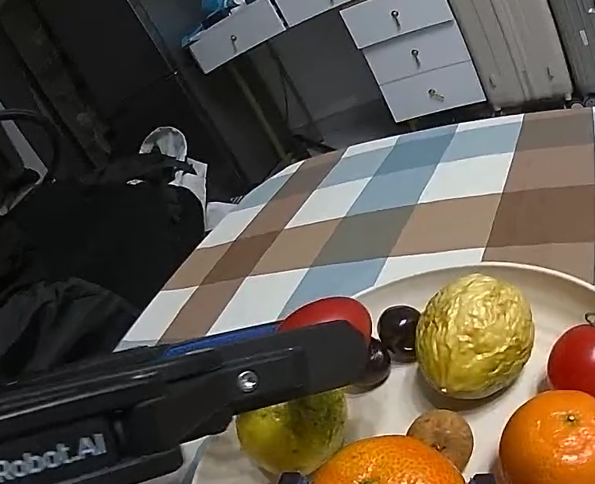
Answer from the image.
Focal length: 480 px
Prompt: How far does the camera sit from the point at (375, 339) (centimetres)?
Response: 21.1

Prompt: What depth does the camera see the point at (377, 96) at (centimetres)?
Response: 216.9

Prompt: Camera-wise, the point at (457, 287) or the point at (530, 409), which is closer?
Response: point at (530, 409)

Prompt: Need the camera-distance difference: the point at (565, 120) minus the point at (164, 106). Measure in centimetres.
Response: -168.3

